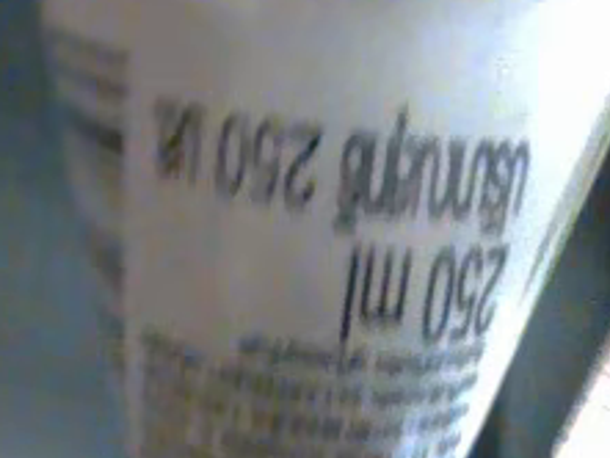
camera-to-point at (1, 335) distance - 111 millimeters
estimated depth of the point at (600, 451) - 121 millimeters
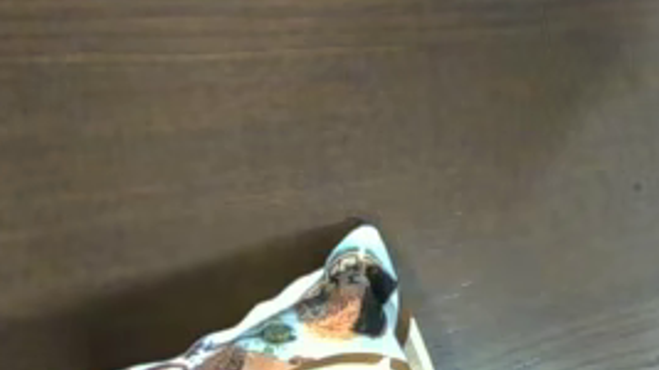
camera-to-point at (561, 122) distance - 352 millimeters
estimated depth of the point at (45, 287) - 295 millimeters
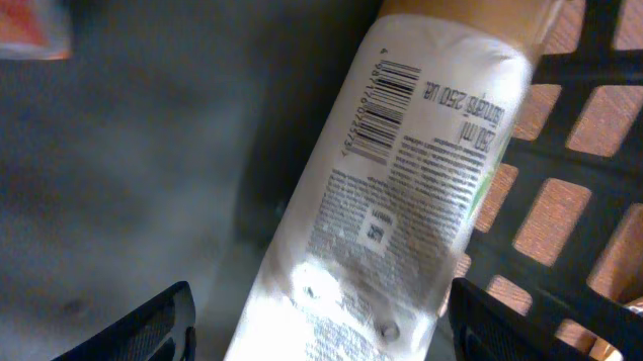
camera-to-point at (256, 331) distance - 111 millimeters
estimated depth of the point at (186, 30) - 94 millimeters
